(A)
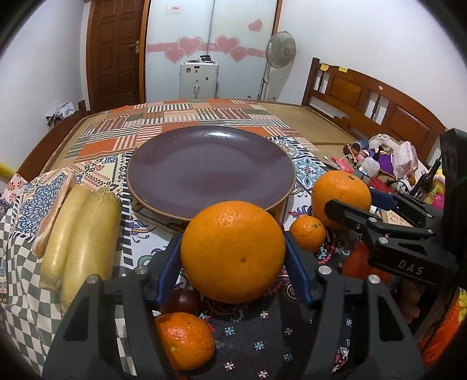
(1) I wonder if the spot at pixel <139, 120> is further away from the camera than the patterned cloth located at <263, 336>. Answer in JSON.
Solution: {"result": true}
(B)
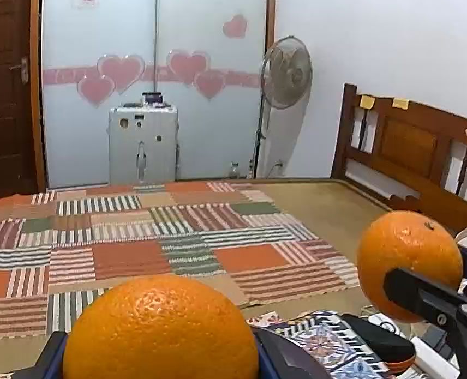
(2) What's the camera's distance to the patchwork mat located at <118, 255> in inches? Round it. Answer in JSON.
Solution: {"result_in": 31}
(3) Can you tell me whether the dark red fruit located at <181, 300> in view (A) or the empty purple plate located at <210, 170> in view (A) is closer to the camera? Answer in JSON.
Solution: {"result": "dark red fruit"}
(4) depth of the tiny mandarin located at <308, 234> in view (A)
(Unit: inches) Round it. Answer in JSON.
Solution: {"result_in": 5}
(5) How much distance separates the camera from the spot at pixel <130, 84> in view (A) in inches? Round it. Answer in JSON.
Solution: {"result_in": 74}
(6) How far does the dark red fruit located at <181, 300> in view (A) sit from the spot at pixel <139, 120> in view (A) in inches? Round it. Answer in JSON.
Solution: {"result_in": 37}
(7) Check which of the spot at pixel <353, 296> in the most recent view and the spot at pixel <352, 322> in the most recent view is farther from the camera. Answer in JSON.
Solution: {"result": "spot at pixel <353, 296> in the most recent view"}
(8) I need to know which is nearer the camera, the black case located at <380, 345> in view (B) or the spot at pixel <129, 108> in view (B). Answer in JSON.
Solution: {"result": "black case located at <380, 345> in view (B)"}
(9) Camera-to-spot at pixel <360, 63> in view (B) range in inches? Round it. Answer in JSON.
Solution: {"result_in": 62}
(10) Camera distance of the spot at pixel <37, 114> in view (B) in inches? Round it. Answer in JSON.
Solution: {"result_in": 66}
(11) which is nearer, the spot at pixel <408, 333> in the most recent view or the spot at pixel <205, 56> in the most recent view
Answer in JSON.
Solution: {"result": "spot at pixel <408, 333> in the most recent view"}
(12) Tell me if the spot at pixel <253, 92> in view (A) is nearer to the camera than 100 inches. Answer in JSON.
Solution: {"result": true}
